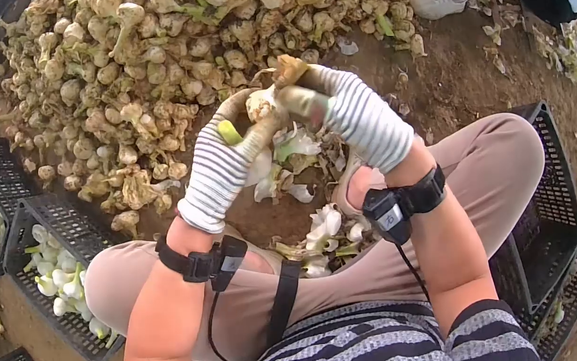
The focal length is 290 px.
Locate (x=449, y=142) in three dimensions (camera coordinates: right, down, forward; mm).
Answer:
(264, -56, 411)

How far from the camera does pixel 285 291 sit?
1.380 ft

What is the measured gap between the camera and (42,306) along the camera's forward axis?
0.530m

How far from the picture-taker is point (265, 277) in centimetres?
45.2

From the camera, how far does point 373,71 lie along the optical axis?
69.0cm

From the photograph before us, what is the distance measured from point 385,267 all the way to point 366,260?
1.51 inches

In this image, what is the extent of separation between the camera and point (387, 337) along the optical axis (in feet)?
0.792

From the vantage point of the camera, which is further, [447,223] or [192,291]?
[192,291]

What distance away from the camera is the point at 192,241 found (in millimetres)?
288

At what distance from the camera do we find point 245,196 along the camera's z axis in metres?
0.719

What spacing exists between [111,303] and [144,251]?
0.296ft

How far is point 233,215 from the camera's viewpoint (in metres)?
0.732

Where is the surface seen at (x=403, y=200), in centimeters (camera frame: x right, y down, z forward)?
(12.4, 2.2, 29.1)

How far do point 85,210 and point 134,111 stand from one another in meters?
0.391

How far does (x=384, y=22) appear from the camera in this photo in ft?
2.062

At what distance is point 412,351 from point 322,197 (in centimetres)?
51.7

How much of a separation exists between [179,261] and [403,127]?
0.268 m

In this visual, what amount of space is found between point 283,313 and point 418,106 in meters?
0.614

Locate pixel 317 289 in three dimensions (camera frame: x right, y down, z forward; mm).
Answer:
(50, 167, 424)
